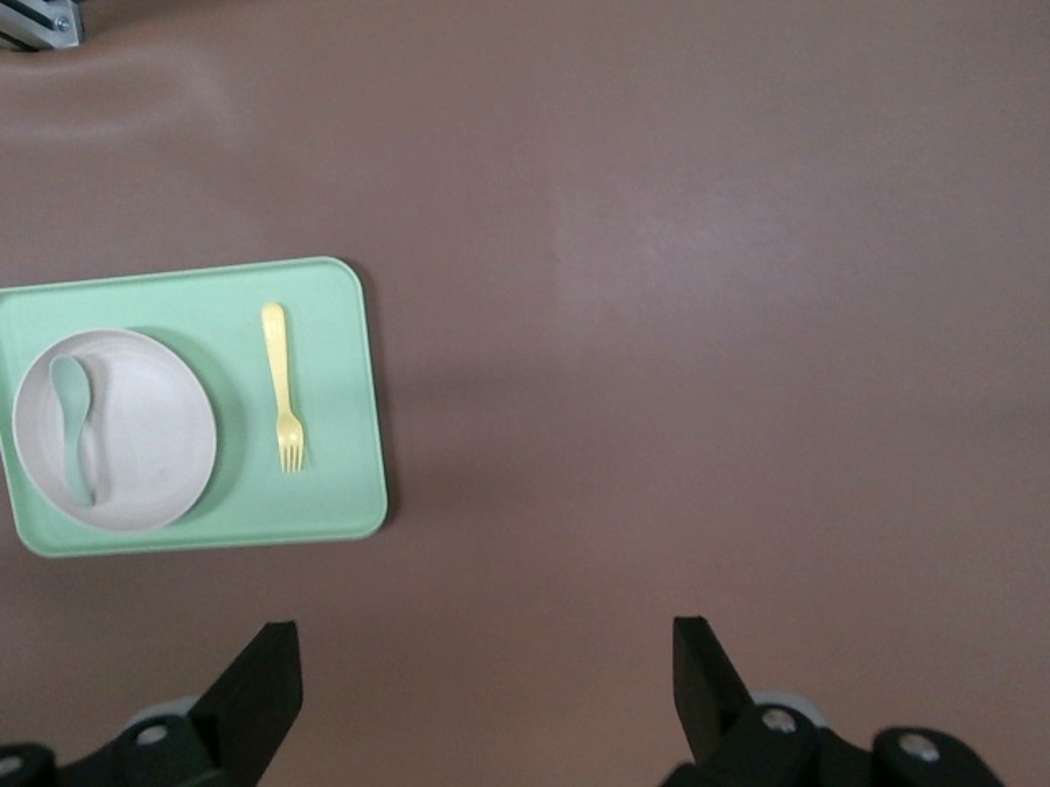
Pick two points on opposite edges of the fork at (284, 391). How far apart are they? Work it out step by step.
Real span ≈ 16.0 cm
Edges: (273, 303), (295, 470)
Span in the image = √((295 - 273)² + (470 - 303)²) = 168 px
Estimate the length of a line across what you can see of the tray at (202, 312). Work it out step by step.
Real span ≈ 26.7 cm
Edges: (173, 272), (201, 546)
Span in the image = √((201 - 173)² + (546 - 272)²) = 275 px
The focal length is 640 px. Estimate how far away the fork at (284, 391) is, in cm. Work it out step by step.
Depth = focal length × real span / span in the image = 640 × 16.0 / 168 = 61.0 cm
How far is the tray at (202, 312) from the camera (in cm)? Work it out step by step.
Depth = focal length × real span / span in the image = 640 × 26.7 / 275 = 62.1 cm
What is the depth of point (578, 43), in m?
0.543
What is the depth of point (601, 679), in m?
0.620
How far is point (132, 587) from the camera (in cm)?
63.9
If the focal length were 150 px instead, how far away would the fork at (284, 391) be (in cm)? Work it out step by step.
Depth = focal length × real span / span in the image = 150 × 16.0 / 168 = 14.3 cm
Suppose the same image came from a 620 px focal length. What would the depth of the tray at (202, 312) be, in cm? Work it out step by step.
Depth = focal length × real span / span in the image = 620 × 26.7 / 275 = 60.2 cm
